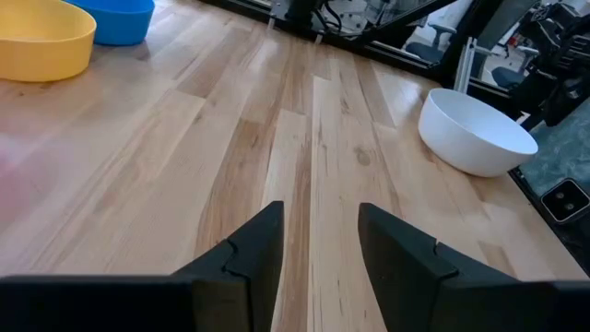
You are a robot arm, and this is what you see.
Suppose two grippers wait at opposite side edges of the image. Which one, left or right, has the longer reach to the blue bowl at (122, 17)?

right

Suppose the yellow bowl at (48, 28) gets bumped leftward in the photo. Does that move it toward the centre?

no

